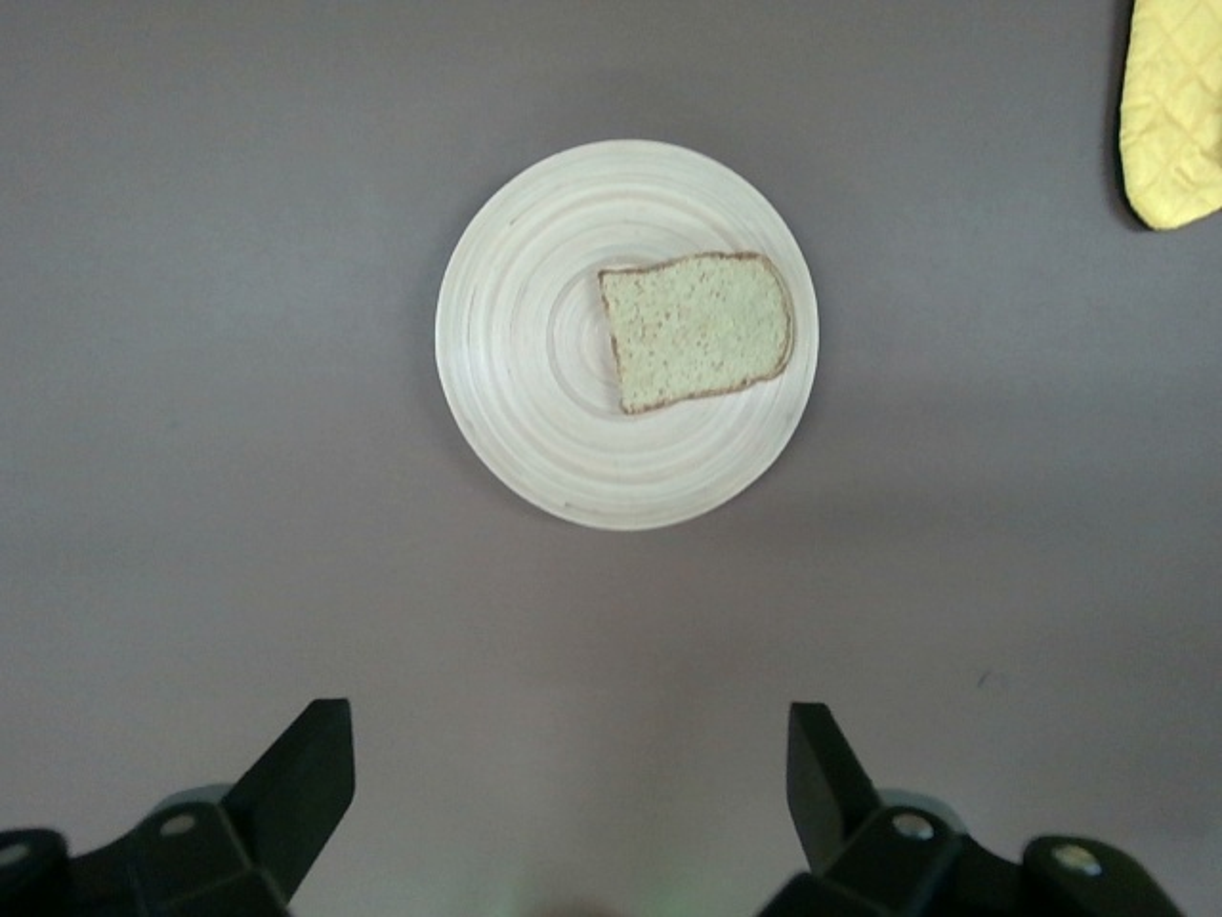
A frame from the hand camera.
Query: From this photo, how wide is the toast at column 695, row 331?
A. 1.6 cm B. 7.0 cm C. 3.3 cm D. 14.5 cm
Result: D. 14.5 cm
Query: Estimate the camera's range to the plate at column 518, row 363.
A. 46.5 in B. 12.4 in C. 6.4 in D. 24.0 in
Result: D. 24.0 in
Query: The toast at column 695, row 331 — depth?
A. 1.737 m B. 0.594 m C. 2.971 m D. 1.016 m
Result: B. 0.594 m
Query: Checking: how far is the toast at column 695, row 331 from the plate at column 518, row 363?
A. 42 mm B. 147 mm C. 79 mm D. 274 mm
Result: B. 147 mm
